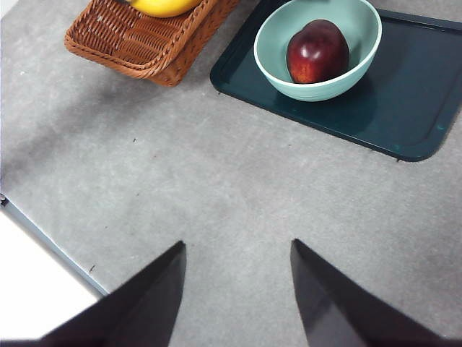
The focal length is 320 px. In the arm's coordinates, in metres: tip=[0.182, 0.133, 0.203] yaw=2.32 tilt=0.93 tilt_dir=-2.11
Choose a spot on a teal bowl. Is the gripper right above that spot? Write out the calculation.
Teal bowl: at (356, 18)
Spot straight below the gripper: (310, 308)
Offset right in the image ≈ 0.080 m
Offset up in the image ≈ 0.261 m
Image right, in the arm's axes = (cos(yaw), sin(yaw)) = (cos(2.32), sin(2.32)) = (-0.681, 0.732)
Image up, in the arm's axes = (-sin(yaw), cos(yaw)) = (-0.732, -0.681)
Move = offset right · image right + offset up · image up = 0.080 · (-0.681, 0.732) + 0.261 · (-0.732, -0.681) = (-0.246, -0.119) m
Target = tip + move = (0.182, 0.133) + (-0.246, -0.119) = (-0.064, 0.014) m
Distance to move = √((-0.246)² + (-0.119)²) = 0.273 m
Lined up (within 0.02 m)? 0.273 ≥ 0.02, so no
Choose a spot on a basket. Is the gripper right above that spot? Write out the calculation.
Basket: at (141, 50)
Spot straight below the gripper: (310, 308)
Offset right in the image ≈ -0.198 m
Offset up in the image ≈ 0.342 m
Image right, in the arm's axes = (cos(yaw), sin(yaw)) = (cos(2.32), sin(2.32)) = (-0.681, 0.732)
Image up, in the arm's axes = (-sin(yaw), cos(yaw)) = (-0.732, -0.681)
Move = offset right · image right + offset up · image up = -0.198 · (-0.681, 0.732) + 0.342 · (-0.732, -0.681) = (-0.116, -0.378) m
Target = tip + move = (0.182, 0.133) + (-0.116, -0.378) = (0.066, -0.245) m
Distance to move = √((-0.116)² + (-0.378)²) = 0.395 m
Lined up (within 0.02 m)? 0.395 ≥ 0.02, so no
